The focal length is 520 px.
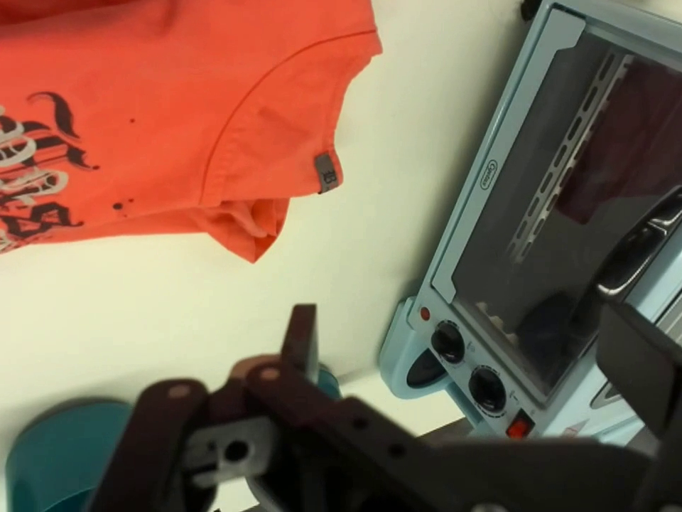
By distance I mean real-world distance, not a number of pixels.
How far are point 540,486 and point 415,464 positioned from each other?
0.072 ft

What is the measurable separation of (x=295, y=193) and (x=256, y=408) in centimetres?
24.1

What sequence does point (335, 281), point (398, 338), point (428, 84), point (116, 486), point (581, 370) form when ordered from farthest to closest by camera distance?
point (398, 338), point (335, 281), point (428, 84), point (581, 370), point (116, 486)

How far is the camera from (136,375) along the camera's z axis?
426 millimetres

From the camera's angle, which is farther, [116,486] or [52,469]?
[52,469]

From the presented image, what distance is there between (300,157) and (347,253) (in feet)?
0.479

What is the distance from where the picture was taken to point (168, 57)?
0.237 metres

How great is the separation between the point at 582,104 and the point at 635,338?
299 millimetres

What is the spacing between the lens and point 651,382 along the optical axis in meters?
0.129

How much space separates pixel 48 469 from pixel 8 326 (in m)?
0.110

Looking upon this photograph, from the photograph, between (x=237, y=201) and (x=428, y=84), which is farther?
(x=428, y=84)

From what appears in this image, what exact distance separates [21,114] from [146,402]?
183 millimetres

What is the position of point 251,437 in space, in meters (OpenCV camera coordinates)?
(-0.020, 0.040, 0.115)

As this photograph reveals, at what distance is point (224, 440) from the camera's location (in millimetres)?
113

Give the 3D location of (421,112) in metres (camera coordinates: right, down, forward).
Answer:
(0.062, -0.109, 0.397)

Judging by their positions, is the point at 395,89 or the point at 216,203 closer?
the point at 216,203

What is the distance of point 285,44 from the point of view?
26.8cm

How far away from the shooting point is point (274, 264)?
0.421 m

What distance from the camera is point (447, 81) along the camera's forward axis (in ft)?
1.282

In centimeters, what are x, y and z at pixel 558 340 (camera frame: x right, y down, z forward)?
(15.9, 6.2, 37.7)

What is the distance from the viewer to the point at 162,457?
0.090 meters

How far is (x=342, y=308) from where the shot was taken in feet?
1.649

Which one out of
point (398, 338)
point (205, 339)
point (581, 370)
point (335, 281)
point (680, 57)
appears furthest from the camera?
point (398, 338)
